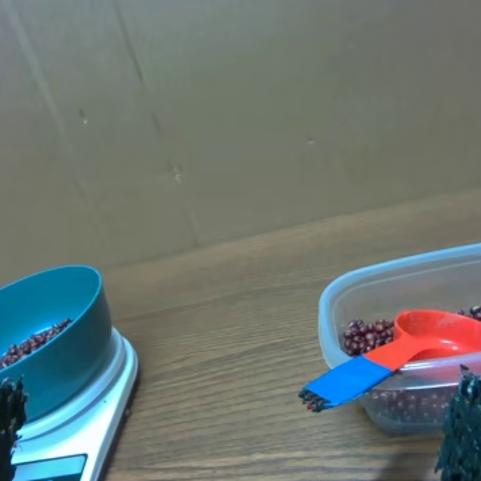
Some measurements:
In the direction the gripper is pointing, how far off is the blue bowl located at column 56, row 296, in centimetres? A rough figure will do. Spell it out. Thirty-one centimetres.
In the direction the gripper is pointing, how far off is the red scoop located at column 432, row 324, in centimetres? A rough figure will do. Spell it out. Eighteen centimetres.
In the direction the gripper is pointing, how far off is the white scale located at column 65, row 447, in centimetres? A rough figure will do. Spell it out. Seventeen centimetres.
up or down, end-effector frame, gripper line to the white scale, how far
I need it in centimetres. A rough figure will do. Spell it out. Down twenty-one centimetres.
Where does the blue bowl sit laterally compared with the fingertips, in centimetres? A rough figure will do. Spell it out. Left nineteen centimetres.
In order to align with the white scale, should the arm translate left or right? Left.
